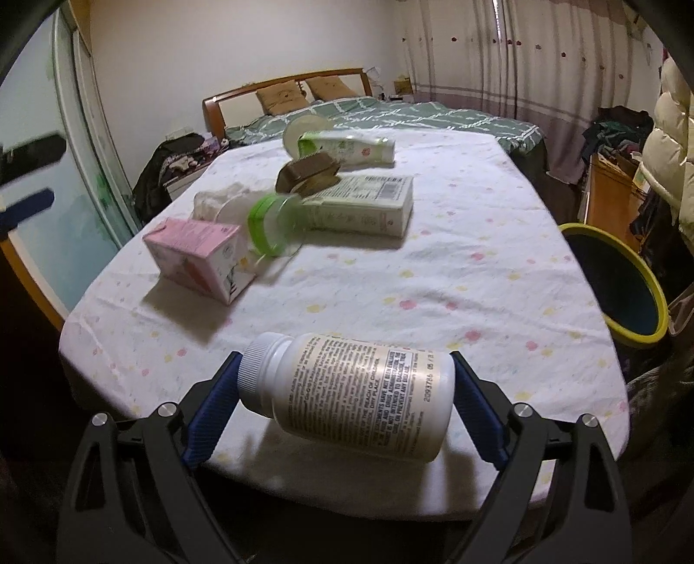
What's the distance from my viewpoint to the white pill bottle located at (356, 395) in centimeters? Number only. 8.1
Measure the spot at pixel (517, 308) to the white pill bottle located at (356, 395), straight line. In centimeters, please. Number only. 13.9
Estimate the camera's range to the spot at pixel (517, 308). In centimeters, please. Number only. 15.6
